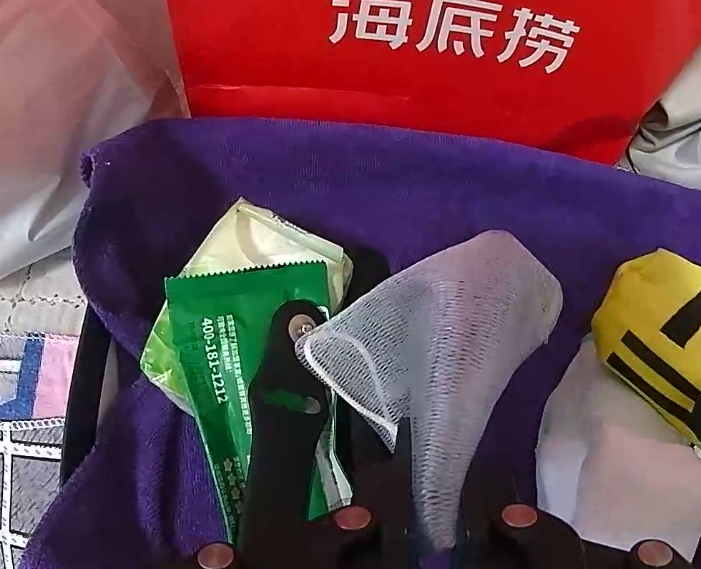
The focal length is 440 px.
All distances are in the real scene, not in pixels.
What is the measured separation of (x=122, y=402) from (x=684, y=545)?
0.201m

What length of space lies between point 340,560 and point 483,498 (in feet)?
0.108

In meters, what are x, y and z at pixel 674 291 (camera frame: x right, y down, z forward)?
(0.118, 0.000, 0.130)

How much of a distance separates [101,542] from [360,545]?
9.7 cm

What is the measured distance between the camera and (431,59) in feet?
0.521

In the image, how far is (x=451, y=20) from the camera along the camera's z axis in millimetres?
142

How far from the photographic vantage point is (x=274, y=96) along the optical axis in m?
0.180

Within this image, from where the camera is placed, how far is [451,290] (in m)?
0.104

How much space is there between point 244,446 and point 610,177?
206 mm

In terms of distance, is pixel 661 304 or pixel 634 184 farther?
pixel 634 184

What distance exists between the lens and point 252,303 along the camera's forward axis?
13.7 centimetres

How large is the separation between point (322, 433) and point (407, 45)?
14.5 cm

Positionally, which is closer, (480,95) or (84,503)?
(84,503)

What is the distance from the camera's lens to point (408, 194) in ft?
0.654

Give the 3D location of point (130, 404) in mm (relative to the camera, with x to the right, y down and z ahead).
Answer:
(-83, 41, 144)

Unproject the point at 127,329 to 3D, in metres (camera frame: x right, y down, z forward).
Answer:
(-0.081, 0.014, 0.144)

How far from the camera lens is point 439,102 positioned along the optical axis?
0.178 meters

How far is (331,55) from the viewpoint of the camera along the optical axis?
0.160 m

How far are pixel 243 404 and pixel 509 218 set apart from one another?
0.150 m

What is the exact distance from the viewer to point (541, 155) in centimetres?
19.0

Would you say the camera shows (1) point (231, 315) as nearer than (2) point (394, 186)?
Yes

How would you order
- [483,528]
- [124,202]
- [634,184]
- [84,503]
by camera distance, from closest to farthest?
1. [483,528]
2. [84,503]
3. [124,202]
4. [634,184]

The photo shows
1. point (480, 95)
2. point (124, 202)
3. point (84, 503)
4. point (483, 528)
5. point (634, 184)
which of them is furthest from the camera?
point (634, 184)
